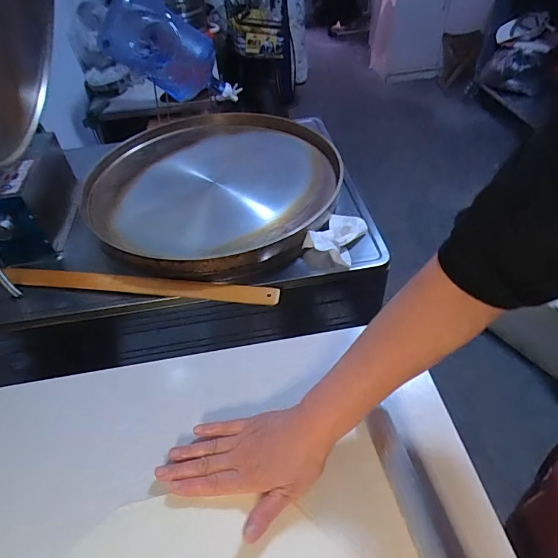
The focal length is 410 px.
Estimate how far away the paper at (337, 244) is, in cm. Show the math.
Edges: (303, 241), (351, 264)
Physical size ≈ 10.5 cm
Size in the image = √((351 − 303)² + (264 − 241)²) = 53 px
Depth = focal length × physical size / size in the image = 410 × 10.5 / 53 = 81.2 cm
